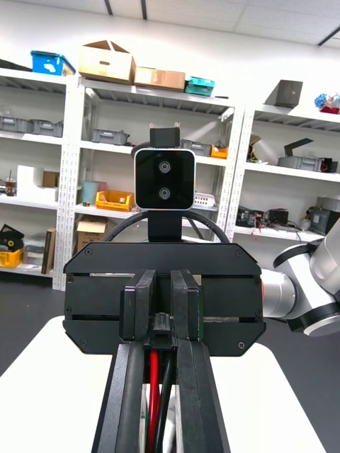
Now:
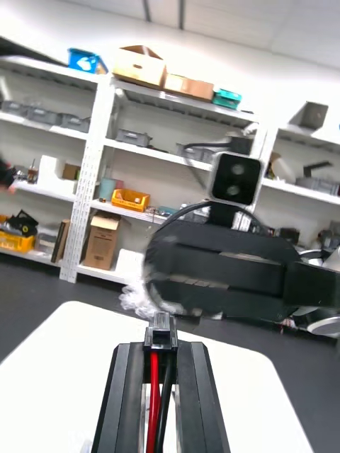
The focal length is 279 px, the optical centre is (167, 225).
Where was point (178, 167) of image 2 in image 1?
hidden
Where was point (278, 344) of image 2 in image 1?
[280, 325]
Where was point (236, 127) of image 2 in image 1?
[212, 113]
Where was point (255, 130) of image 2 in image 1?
[232, 115]
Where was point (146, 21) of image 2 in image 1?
[108, 15]
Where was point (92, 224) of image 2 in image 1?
[79, 229]
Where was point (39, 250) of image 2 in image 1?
[28, 263]
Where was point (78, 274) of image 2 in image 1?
hidden
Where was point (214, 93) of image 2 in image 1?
[185, 82]
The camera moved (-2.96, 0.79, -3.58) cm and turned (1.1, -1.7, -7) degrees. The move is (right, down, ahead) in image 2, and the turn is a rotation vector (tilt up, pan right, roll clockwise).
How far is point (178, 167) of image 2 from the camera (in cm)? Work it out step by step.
Match in image 1: hidden, so can't triangulate
Depth by eye ≈ 284.2 cm
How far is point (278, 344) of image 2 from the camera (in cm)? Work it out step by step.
Match in image 1: (280, 325)
Lens distortion: small
With the camera's turn undone = (280, 325) rotated by (-1.1, 1.7, 7) degrees = (277, 346)
Disparity in y = 346 - 344 = 2 px, too small to triangulate
Depth by eye ≈ 240.7 cm
